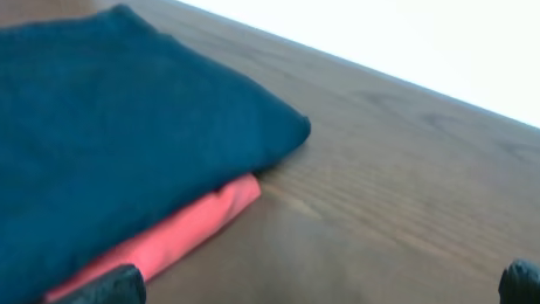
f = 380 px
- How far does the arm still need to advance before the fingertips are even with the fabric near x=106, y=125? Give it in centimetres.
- To be level with the fabric near x=106, y=125, the gripper must still advance 16.6 centimeters.
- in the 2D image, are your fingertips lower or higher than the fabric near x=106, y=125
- In the 2D image, the fingertips appear lower than the fabric near x=106, y=125.
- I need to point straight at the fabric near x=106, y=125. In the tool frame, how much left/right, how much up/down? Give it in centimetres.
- The in-plane displacement from the gripper axis to the fabric near x=106, y=125 amounts to 14.7 centimeters to the left and 2.6 centimeters down.
